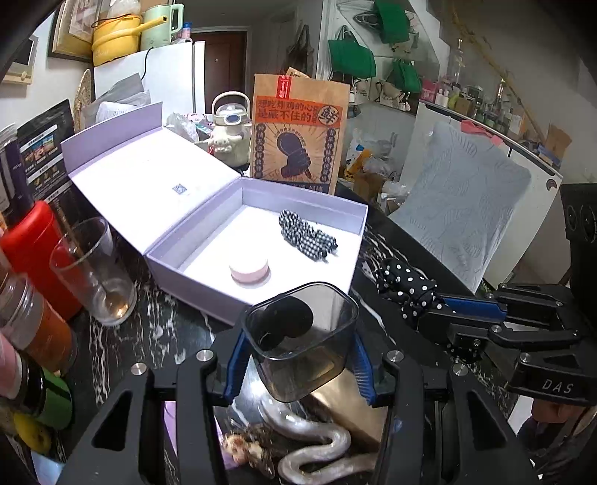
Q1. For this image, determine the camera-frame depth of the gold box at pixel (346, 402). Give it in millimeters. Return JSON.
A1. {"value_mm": 142}

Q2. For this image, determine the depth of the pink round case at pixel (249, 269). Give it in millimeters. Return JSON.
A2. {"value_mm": 264}

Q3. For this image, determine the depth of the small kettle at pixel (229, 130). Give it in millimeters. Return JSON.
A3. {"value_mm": 463}

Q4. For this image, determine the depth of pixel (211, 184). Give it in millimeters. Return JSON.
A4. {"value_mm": 328}

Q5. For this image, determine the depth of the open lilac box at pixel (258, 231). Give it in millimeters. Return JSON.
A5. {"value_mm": 353}

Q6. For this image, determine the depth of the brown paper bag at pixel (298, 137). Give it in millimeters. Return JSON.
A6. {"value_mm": 339}

